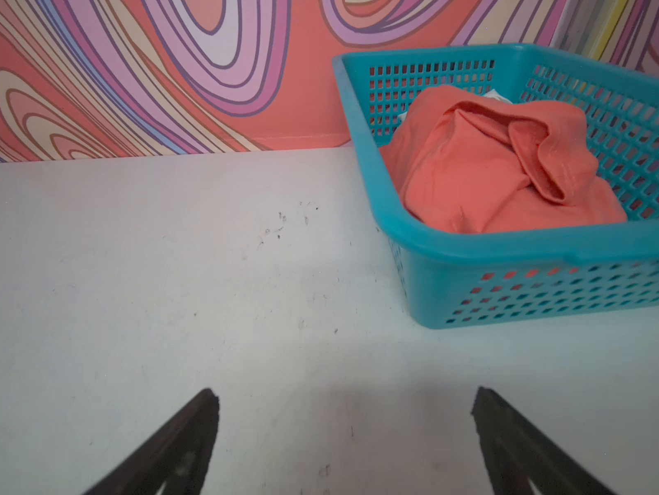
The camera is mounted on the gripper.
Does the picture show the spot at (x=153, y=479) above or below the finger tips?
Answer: The spot at (x=153, y=479) appears below the finger tips in the picture.
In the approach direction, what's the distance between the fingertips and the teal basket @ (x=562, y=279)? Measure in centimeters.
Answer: Around 6.0 cm to go.
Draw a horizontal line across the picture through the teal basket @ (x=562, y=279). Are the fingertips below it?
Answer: Yes.
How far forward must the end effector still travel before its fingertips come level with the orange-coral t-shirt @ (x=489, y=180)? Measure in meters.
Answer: Approx. 0.126 m.
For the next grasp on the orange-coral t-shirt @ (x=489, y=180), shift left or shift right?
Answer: Looks like right.
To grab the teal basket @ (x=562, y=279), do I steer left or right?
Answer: Right, that's it.
